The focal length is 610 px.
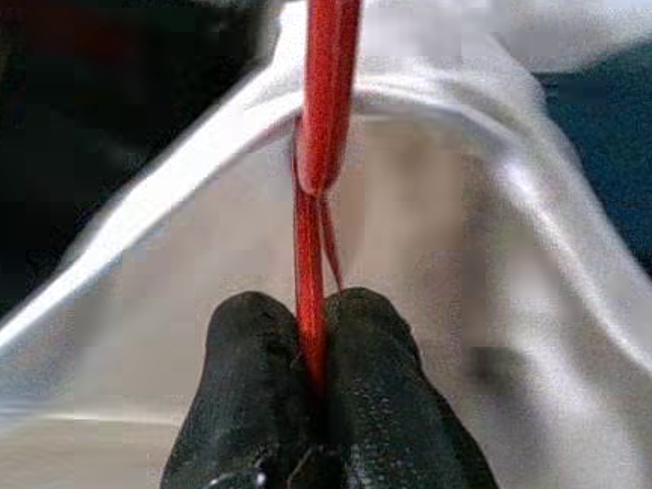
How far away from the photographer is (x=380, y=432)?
6.3cm

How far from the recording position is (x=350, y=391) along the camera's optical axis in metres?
0.069

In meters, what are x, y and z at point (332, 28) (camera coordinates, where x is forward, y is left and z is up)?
(0.066, -0.001, 0.024)

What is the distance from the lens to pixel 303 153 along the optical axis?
83 millimetres

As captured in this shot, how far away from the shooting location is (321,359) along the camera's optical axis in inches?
3.03

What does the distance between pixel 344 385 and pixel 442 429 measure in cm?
1.2

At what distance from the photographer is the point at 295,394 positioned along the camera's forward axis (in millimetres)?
66

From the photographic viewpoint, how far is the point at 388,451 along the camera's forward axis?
0.061 metres

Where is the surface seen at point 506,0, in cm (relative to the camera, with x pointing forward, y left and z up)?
(32.9, -9.5, 12.9)

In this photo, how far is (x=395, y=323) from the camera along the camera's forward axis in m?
0.082

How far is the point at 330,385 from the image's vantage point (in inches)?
2.83

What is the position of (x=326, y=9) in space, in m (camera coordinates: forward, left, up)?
(0.065, 0.000, 0.025)

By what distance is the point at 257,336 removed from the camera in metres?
0.074

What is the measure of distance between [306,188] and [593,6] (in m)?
0.226
